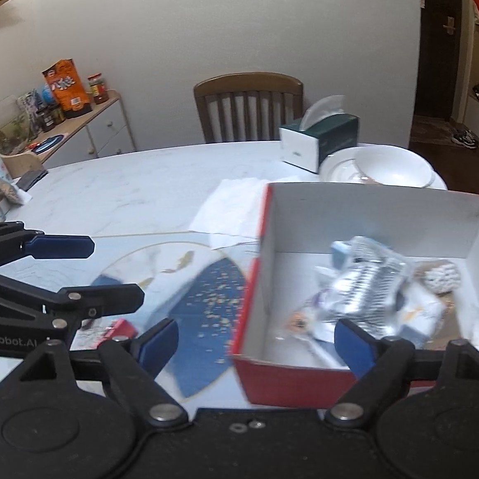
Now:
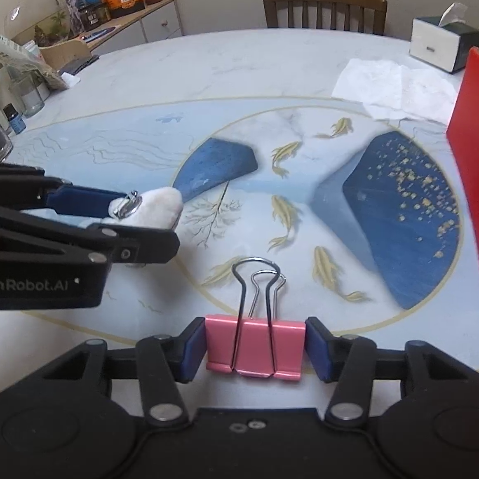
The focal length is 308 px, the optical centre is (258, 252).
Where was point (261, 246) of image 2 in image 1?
hidden
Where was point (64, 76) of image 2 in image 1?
[20, 193]
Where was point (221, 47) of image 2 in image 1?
[130, 173]
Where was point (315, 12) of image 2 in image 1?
[242, 101]
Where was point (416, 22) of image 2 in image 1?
[281, 131]
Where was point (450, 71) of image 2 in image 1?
[315, 172]
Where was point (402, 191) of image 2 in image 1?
[208, 314]
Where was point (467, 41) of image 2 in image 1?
[332, 138]
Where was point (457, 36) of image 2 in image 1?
[315, 139]
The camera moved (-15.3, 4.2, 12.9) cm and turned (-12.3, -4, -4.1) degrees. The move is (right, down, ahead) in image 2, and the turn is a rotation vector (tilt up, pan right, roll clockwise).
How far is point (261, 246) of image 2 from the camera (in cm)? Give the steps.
Match in image 1: hidden, so can't triangulate
Depth: about 21.3 cm
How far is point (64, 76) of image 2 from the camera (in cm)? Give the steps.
Match in image 1: (20, 193)
Lens distortion: too large to triangulate
Depth: about 46.8 cm
